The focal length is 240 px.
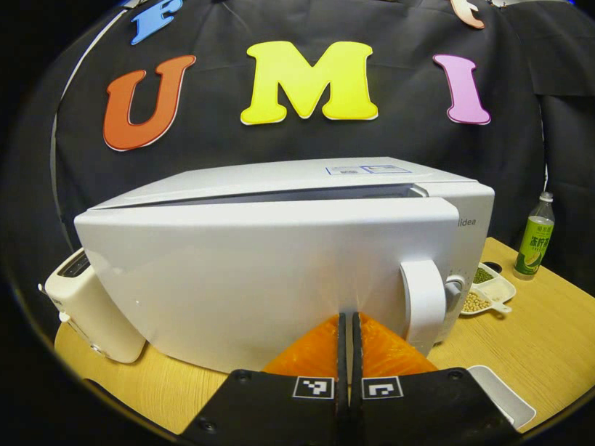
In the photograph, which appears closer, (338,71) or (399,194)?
(399,194)

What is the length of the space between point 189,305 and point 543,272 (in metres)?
0.633

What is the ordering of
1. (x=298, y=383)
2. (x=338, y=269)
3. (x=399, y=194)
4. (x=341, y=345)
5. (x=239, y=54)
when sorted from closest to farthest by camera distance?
1. (x=298, y=383)
2. (x=341, y=345)
3. (x=338, y=269)
4. (x=399, y=194)
5. (x=239, y=54)

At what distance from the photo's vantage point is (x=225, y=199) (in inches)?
6.34

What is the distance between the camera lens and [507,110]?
0.433m

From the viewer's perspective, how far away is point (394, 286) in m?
0.129

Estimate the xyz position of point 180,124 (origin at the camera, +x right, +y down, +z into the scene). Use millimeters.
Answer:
(-315, -269, 489)

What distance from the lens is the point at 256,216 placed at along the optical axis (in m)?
0.121

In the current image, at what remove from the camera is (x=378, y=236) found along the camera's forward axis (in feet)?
0.382

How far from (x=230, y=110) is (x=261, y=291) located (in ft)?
1.727

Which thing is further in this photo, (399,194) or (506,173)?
(506,173)

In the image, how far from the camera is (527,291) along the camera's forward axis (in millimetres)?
260

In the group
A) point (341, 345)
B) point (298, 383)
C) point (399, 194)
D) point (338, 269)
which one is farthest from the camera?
point (399, 194)

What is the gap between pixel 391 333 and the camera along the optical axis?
0.106 m

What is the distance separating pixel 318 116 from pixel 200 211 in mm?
491

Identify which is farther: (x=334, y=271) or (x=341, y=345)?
(x=334, y=271)

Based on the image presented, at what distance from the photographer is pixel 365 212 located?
0.116 meters

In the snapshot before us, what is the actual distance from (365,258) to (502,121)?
78.5 centimetres

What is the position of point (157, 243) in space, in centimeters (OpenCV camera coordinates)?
(-9.4, 1.5, 13.3)

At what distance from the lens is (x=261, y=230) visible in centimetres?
12.0

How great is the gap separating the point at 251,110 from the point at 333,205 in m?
0.503

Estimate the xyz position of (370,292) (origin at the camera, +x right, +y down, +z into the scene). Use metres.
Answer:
(0.043, 0.049, 0.131)

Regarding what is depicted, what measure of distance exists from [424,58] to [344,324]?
76.5cm
